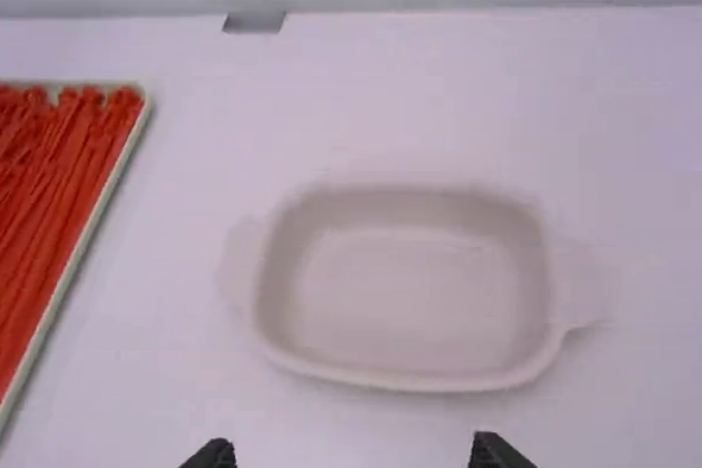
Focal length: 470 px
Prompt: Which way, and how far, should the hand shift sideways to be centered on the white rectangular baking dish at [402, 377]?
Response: 1.1 in right, roughly.

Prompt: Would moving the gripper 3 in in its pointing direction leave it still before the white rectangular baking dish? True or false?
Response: true

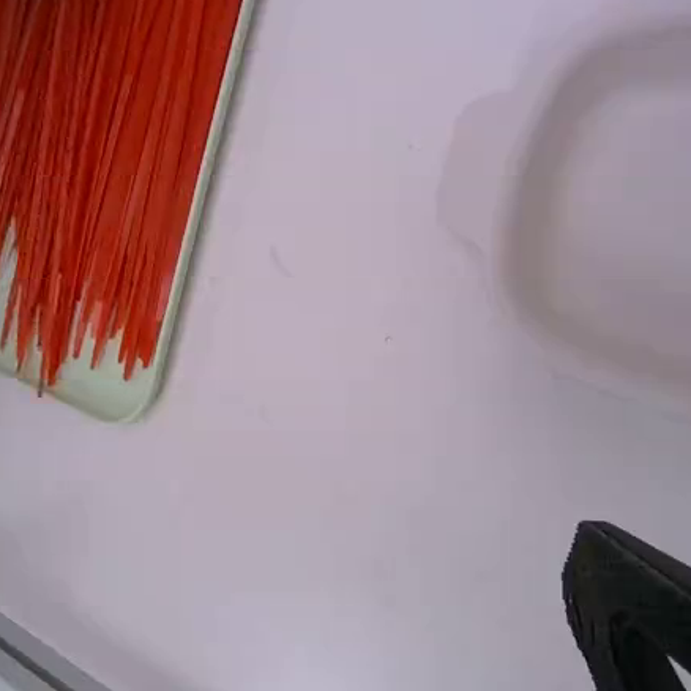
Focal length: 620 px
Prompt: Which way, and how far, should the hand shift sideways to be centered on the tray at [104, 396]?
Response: 4.2 in left, roughly.

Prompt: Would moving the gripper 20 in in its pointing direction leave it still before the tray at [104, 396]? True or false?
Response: false

